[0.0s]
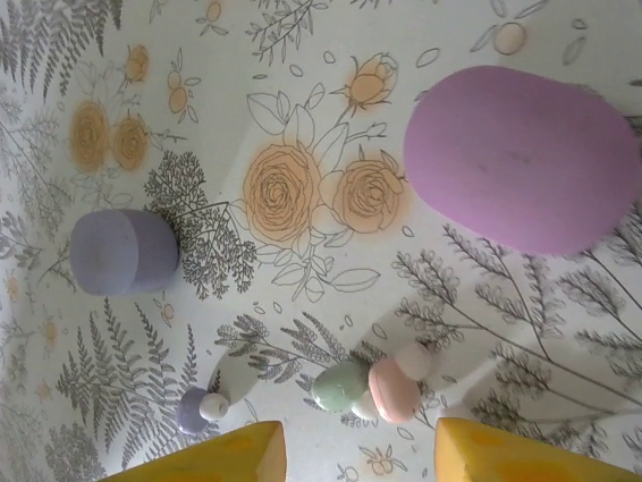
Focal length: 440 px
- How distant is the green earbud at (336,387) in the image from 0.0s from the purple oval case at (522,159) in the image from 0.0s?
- Just about 9.5 centimetres.
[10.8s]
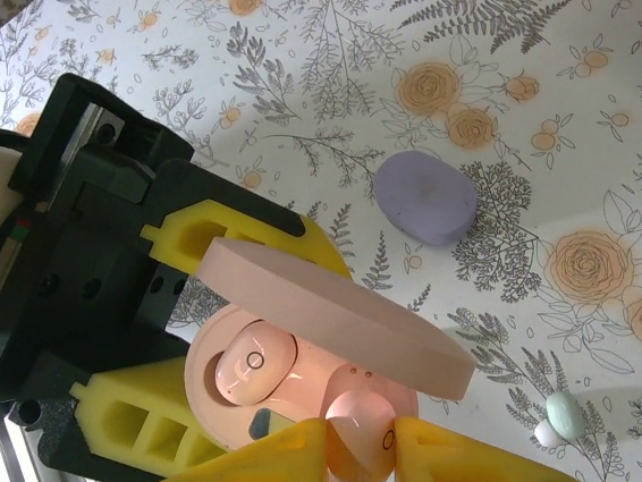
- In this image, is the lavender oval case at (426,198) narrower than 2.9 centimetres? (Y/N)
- N
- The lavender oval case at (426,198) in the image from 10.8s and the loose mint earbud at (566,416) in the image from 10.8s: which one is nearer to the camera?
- The loose mint earbud is nearer.
